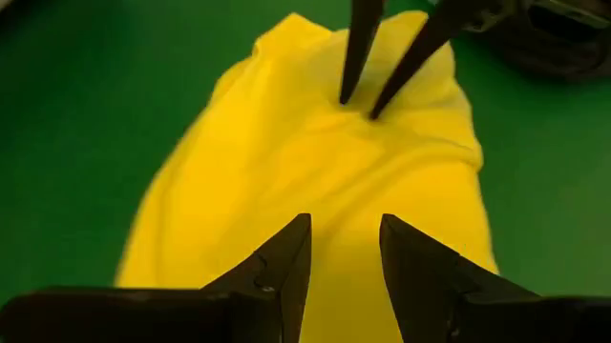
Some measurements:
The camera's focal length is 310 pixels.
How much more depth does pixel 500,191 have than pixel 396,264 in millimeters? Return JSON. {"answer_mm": 141}
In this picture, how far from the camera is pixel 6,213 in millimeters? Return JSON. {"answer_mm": 212}
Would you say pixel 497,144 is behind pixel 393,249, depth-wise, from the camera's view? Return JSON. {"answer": true}
